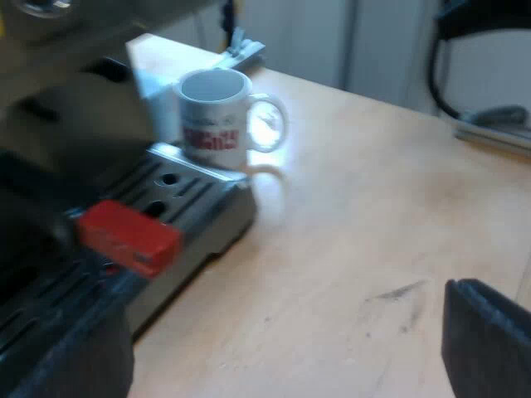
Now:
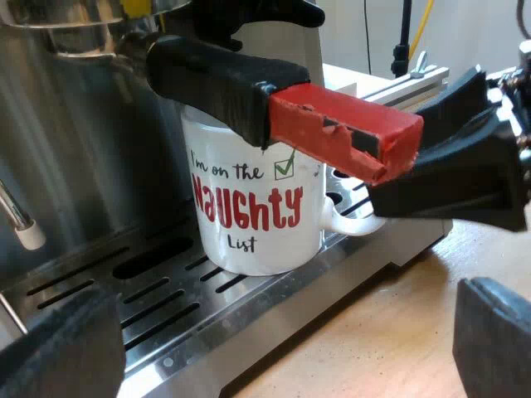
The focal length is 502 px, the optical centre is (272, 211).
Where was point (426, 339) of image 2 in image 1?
[240, 308]
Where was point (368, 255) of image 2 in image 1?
[191, 253]
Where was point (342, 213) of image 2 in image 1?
[169, 220]
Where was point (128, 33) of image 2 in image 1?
out of view
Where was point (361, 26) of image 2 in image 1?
out of view
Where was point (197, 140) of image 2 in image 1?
hidden
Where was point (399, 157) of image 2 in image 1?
[165, 261]
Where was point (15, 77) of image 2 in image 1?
out of view
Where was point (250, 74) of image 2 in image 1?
[60, 201]
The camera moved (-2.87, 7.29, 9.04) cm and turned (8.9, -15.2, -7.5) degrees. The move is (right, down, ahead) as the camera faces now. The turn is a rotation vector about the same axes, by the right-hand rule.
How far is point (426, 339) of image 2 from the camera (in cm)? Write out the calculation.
Match in image 1: (240, 308)
Lens distortion: small
With the camera's turn undone = (240, 308) rotated by (-8.9, 15.2, 7.5) degrees = (357, 398)
Shift in x = 357 - 426 = -69 px
Pixels from centre = 357 - 272 = 85 px
Depth = (focal length * move right - pixels from centre * move ahead) / shift = (502 * (-2.87) - 85 * 9.04) / (-69) = (-1440.74 - 768.4) / (-69) = -2209.14 / (-69) = 32.0 cm
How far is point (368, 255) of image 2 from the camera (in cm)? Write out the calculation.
Match in image 1: (191, 253)
Lens distortion: small
With the camera's turn undone = (191, 253) rotated by (-8.9, 15.2, 7.5) degrees = (315, 330)
Shift in y = 330 - 255 = 75 px
Pixels from centre = 330 - 211 = 119 px
Depth = (focal length * move down - pixels from centre * move ahead) / shift = (502 * 7.29 - 119 * 9.04) / 75 = (3659.58 - 1075.76) / 75 = 2583.82 / 75 = 34.5 cm
